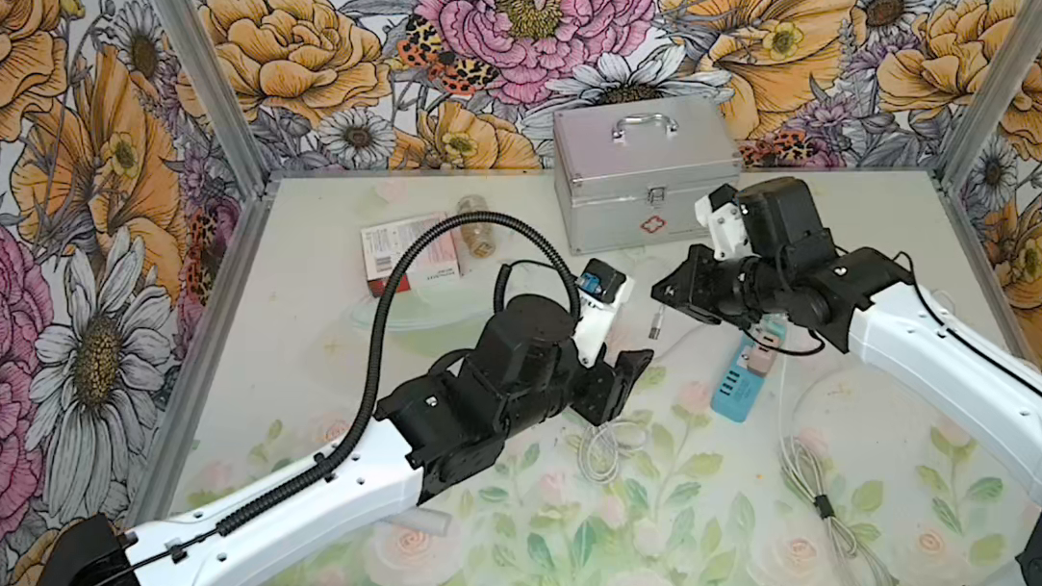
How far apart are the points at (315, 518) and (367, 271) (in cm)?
61.1
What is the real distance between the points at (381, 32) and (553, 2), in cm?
25.7
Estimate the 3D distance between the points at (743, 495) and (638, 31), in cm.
65.1
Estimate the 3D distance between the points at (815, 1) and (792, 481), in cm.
64.8
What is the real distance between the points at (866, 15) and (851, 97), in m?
0.156
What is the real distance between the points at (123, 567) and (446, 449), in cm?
20.4
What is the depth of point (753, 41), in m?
1.080
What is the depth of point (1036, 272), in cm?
106.3
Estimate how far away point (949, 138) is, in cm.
123.1
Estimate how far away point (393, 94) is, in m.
1.153
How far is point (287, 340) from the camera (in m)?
1.038
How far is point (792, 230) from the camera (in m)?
0.646
